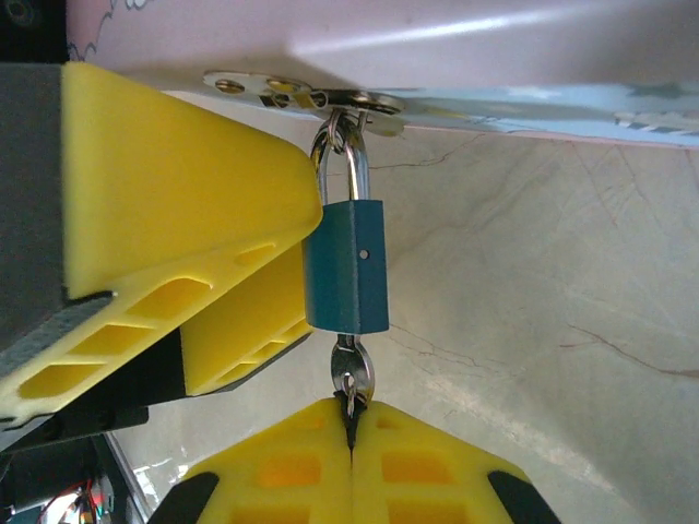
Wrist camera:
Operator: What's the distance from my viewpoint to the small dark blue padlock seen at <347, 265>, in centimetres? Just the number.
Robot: 7.9
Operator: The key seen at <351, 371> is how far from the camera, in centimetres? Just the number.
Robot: 8.9
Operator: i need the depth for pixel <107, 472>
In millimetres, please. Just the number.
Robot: 357
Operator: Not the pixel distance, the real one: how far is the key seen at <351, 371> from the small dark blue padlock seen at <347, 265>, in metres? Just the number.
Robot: 0.024
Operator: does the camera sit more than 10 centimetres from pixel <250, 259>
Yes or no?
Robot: no
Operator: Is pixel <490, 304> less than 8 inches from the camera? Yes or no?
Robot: yes
